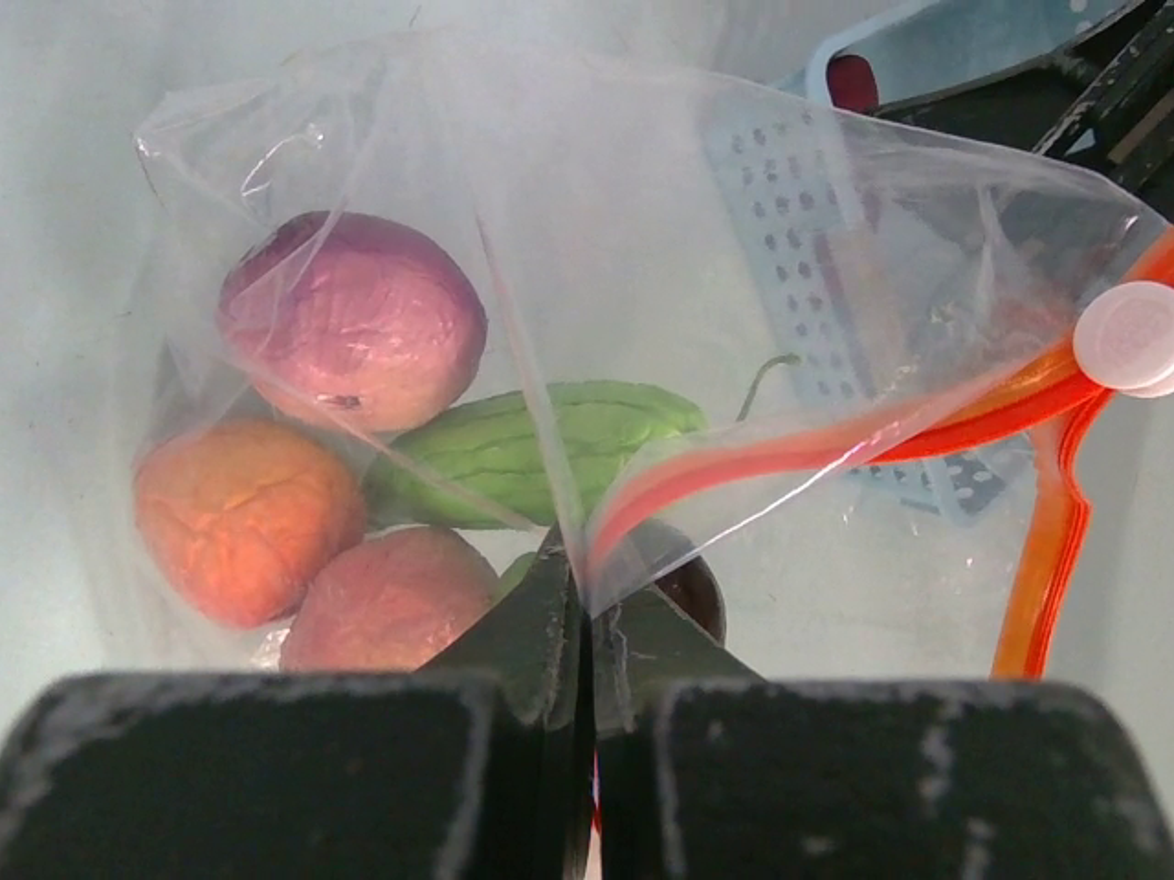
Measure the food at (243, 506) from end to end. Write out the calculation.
Physical size ≈ 5.8 cm
Edges: (171, 583), (307, 440)
Size in the image = √((307 - 171)² + (583 - 440)²) = 197 px
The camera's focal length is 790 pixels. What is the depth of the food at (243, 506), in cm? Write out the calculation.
Depth = focal length · physical size / size in the image = 790 · 5.8 / 197 = 23.3 cm
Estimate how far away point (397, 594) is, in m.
0.221
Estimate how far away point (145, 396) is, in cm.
25.9
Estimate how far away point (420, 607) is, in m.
0.220
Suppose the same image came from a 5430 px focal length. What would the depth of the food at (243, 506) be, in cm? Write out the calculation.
Depth = focal length · physical size / size in the image = 5430 · 5.8 / 197 = 159.9 cm
